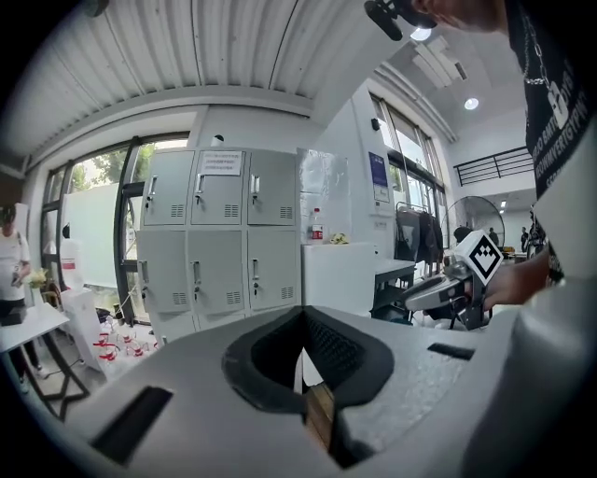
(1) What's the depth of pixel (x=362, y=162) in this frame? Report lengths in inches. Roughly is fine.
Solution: around 62 inches
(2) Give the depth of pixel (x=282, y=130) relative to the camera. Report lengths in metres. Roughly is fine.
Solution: around 1.26 metres
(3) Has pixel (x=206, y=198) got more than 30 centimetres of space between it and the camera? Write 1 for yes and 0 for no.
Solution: 1
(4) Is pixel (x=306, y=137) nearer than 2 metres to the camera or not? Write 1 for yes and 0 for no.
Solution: 1
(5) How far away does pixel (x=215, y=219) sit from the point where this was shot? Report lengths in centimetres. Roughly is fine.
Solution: around 66 centimetres
